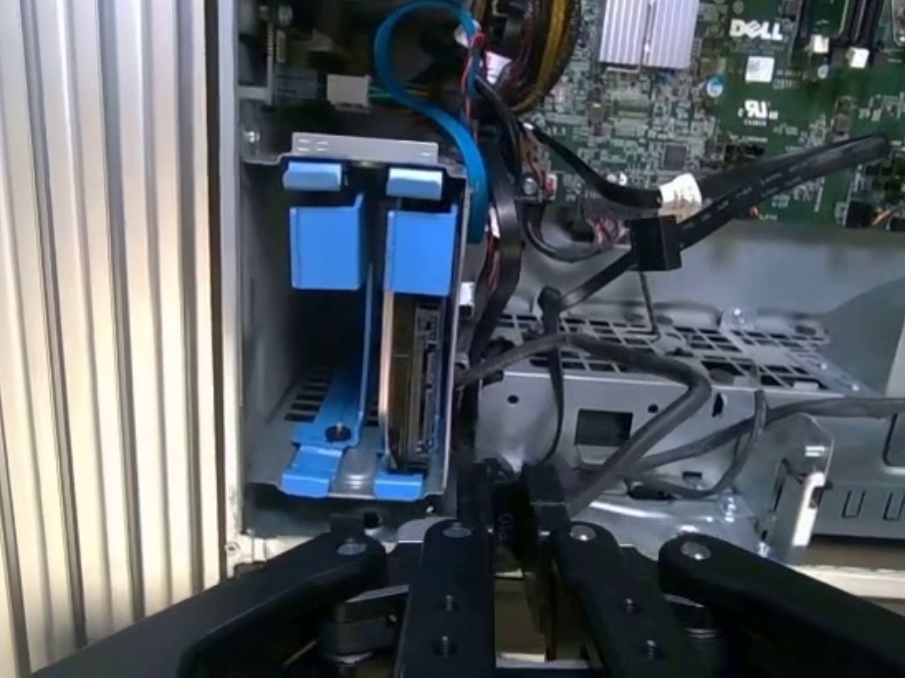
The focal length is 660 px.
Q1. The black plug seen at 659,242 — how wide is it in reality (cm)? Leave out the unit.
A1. 1.2

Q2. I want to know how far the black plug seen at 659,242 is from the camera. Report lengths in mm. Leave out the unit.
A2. 163

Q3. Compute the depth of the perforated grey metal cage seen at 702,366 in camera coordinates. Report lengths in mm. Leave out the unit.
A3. 297

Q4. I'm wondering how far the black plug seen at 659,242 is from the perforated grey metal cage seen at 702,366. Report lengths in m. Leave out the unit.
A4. 0.155

